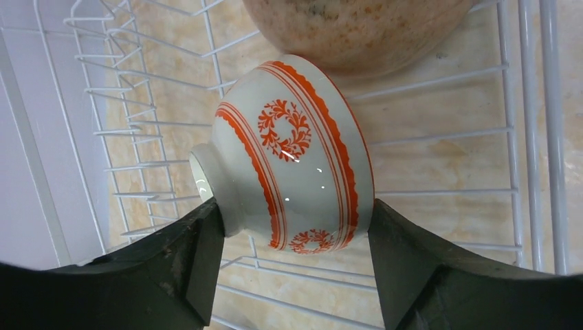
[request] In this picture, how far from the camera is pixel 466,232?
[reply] Approx. 0.184 m
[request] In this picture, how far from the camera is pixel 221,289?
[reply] Approx. 0.110 m
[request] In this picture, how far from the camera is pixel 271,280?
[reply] Approx. 0.299 m
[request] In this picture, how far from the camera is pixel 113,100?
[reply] Approx. 0.403 m
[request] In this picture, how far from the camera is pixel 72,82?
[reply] Approx. 0.399 m
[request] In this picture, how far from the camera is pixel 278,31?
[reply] Approx. 0.139 m
